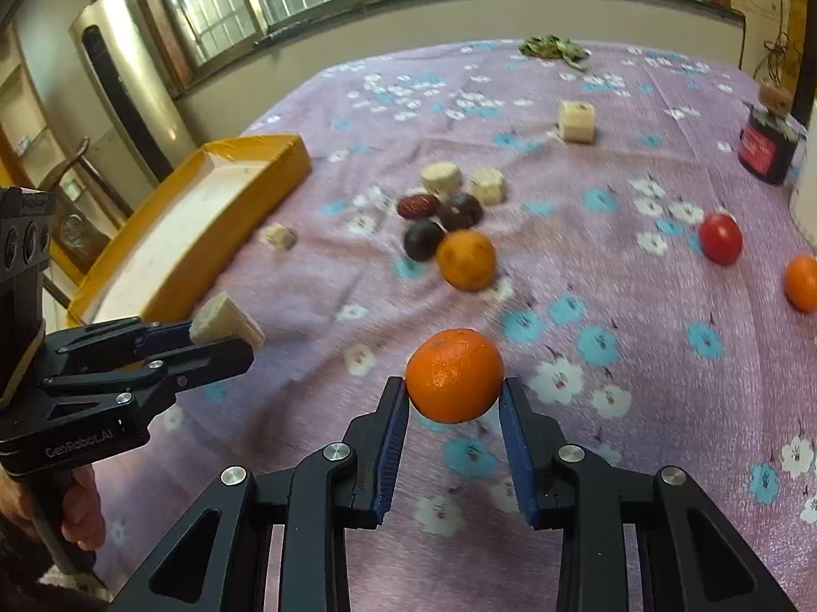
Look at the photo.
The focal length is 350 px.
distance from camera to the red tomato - 157 mm.
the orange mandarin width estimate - 33 mm.
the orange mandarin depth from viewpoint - 106 mm.
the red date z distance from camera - 230 mm.
